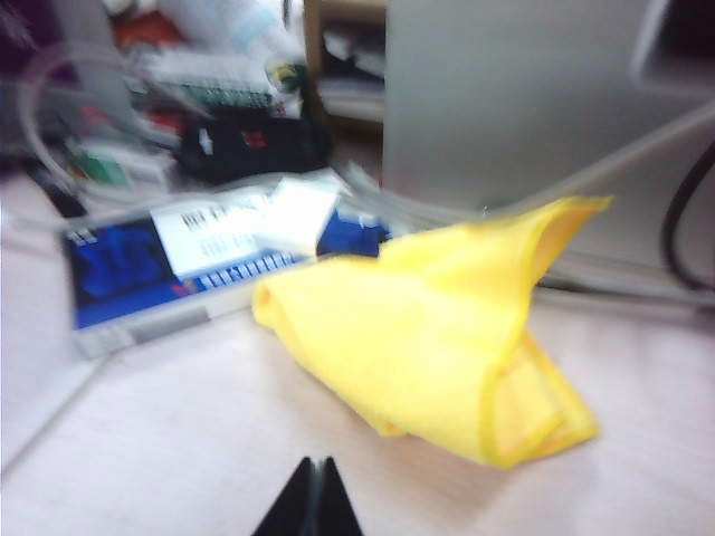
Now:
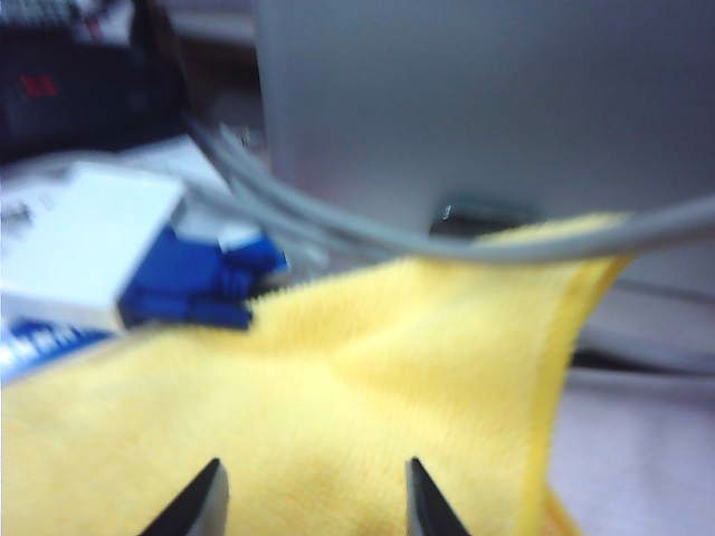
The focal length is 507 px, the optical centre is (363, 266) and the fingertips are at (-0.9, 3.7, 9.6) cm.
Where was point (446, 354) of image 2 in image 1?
[475, 266]
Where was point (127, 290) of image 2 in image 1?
[323, 234]
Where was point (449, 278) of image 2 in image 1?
[479, 232]
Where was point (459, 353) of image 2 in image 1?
[482, 264]
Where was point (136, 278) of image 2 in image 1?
[326, 229]
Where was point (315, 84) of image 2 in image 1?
[414, 138]
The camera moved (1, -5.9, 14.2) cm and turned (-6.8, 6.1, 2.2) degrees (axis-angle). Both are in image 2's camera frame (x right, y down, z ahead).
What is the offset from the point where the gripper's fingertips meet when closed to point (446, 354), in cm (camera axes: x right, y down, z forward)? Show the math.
Same point in image 1: (475, 266)
Lens distortion: small
Corrected for the turn = (475, 266) rotated by (6.8, -6.1, -2.2) degrees = (419, 203)
Disparity in y = 203 - 354 = -151 px
Pixels from centre = 203 - 266 = -63 px
Depth = (focal length · move down - pixels from centre · move ahead) / disparity = (507 · (-5.9) - (-63) · 14.2) / (-151) = (-2991.3 - (-894.6)) / (-151) = -2096.7 / (-151) = 13.9 cm
Right of the camera = (x - centre x) · depth / focal length = (446 - 363) · 13.9 / 507 = 2.3 cm
Down from the camera = (y - centre y) · depth / focal length = (354 - 266) · 13.9 / 507 = 2.4 cm
Offset = (right, down, depth) - fingertips = (2.3, 2.4, 13.9) - (-0.9, 3.7, 9.6) = (3.2, -1.3, 4.3) cm
Between the fingers? no
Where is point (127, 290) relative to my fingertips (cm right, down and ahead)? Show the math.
Same point in image 1: (323, 234)
Lens distortion: small
Corrected for the turn = (323, 234) rotated by (6.8, -6.1, -2.2) degrees = (265, 175)
Disparity in x = 265 - 127 = 138 px
Pixels from centre = 265 - 363 = -98 px
Depth = (focal length · move right - pixels from centre · move ahead) / disparity = (507 · 1 - (-98) · 14.2) / 138 = (507 - (-1391.6)) / 138 = 1898.6 / 138 = 13.8 cm
Right of the camera = (x - centre x) · depth / focal length = (127 - 363) · 13.8 / 507 = -6.4 cm
Down from the camera = (y - centre y) · depth / focal length = (290 - 266) · 13.8 / 507 = 0.7 cm
Offset = (right, down, depth) - fingertips = (-6.4, 0.7, 13.8) - (-0.9, 3.7, 9.6) = (-5.5, -3.0, 4.2) cm
Between the fingers? no
